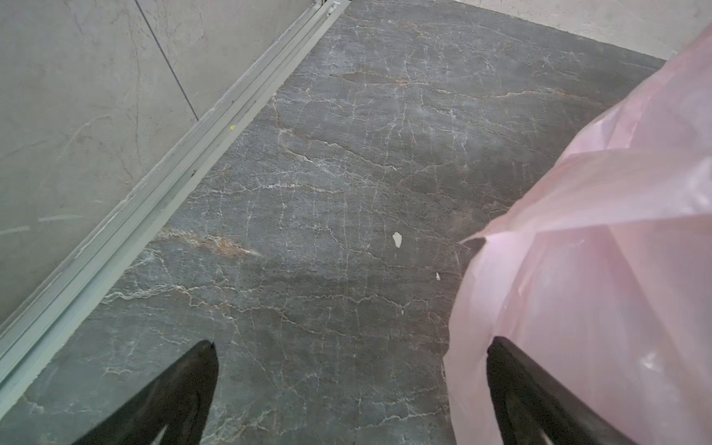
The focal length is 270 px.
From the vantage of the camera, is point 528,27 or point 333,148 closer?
point 333,148

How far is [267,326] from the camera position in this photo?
16.3 centimetres

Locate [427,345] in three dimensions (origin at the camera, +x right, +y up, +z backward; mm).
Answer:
(41, -66, -165)

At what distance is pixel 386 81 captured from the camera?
26.3cm

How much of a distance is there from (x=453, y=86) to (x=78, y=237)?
1.158 ft

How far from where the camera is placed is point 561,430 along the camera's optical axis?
6.2 cm

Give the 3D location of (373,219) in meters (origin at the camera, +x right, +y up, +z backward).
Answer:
(0.012, 0.003, -0.198)

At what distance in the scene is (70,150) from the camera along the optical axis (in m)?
0.192

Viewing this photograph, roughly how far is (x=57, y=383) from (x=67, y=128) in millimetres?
152

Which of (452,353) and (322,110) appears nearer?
(452,353)

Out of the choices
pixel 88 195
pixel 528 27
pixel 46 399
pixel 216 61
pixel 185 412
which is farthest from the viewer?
pixel 528 27

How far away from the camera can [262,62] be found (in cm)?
33.1

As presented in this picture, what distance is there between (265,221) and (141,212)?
0.133m

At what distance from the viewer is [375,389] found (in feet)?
0.504

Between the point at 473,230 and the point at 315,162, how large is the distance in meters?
0.127

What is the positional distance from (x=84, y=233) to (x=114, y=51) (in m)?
0.137

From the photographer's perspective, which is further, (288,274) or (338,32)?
(338,32)

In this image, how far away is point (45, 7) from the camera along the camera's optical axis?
152mm

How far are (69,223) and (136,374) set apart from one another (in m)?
0.144

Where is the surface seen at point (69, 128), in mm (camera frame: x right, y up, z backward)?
(-202, 62, -186)

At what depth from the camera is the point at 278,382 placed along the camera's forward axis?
0.152 metres

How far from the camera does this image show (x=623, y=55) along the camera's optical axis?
0.305 metres

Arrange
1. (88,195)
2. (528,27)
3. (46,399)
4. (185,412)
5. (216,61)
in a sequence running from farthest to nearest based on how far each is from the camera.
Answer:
(528,27) → (216,61) → (88,195) → (46,399) → (185,412)
